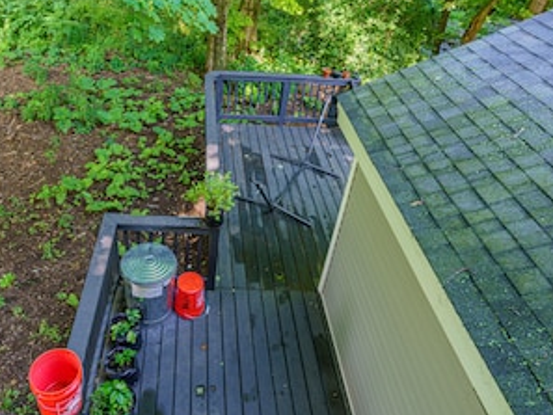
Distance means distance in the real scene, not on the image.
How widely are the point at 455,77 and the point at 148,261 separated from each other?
10.5 feet

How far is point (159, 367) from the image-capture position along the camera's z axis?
4133 mm

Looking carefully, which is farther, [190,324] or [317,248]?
[317,248]

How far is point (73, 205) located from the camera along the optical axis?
603 centimetres

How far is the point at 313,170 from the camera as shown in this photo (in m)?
6.60

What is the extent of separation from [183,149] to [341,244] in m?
3.71

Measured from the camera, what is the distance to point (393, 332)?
358 centimetres

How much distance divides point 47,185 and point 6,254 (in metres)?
1.32

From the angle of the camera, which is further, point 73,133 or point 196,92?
point 196,92

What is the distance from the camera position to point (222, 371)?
4.24m

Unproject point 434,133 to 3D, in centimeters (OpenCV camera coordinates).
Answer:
(115, -59, 359)

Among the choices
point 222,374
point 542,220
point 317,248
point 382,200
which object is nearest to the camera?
point 542,220

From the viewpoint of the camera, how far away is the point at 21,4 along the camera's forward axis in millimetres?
10355

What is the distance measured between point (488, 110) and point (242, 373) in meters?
3.01

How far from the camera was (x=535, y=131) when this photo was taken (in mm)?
3289

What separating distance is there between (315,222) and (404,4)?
8.91m

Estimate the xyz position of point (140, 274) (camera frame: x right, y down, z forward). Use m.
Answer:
(-1.27, 0.60, 4.05)

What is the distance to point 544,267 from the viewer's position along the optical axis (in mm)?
2473

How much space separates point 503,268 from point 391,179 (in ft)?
3.28

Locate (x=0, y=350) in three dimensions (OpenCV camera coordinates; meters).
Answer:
(-2.83, 1.45, 4.38)

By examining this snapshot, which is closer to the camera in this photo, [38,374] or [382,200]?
[38,374]

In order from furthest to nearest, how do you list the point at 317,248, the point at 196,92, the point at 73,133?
the point at 196,92 > the point at 73,133 > the point at 317,248

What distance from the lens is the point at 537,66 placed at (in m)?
3.93
